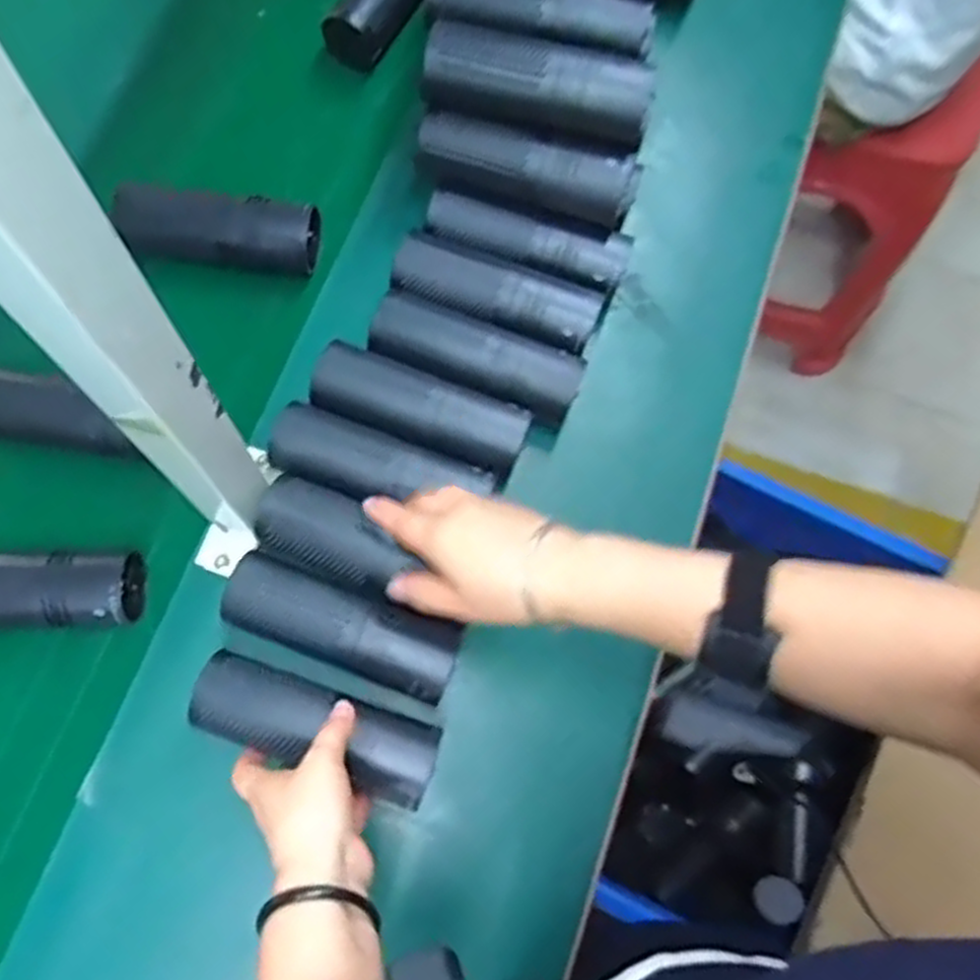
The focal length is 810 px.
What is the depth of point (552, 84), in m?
0.564
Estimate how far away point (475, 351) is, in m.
0.595
